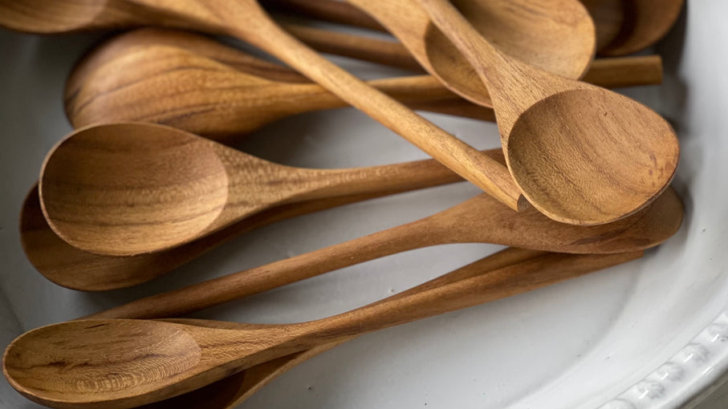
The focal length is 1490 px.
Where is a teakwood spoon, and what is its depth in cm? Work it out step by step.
Position in the image: (412, 237)
Edge pixels: (101, 313), (681, 206)
Size in the image = √((681 - 101)² + (313 - 206)²) = 590 px
Physical size ≈ 16.2 cm
Distance from the camera = focal length · physical size / size in the image = 1490 · 16.2 / 590 = 40.9 cm
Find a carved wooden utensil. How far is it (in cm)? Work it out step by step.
Position in the image: (244, 86)
Edge pixels: (69, 86), (657, 81)
Size in the image = √((657 - 69)² + (86 - 81)²) = 588 px
Physical size ≈ 17.6 cm
Distance from the camera = focal length · physical size / size in the image = 1490 · 17.6 / 588 = 44.6 cm
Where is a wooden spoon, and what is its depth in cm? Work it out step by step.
Position in the image: (228, 350)
Edge pixels: (13, 381), (637, 255)
Size in the image = √((637 - 13)² + (381 - 255)²) = 637 px
Physical size ≈ 16.7 cm
Distance from the camera = focal length · physical size / size in the image = 1490 · 16.7 / 637 = 39.1 cm
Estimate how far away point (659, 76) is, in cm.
44.9
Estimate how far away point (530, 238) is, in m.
0.404
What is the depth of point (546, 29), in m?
0.440
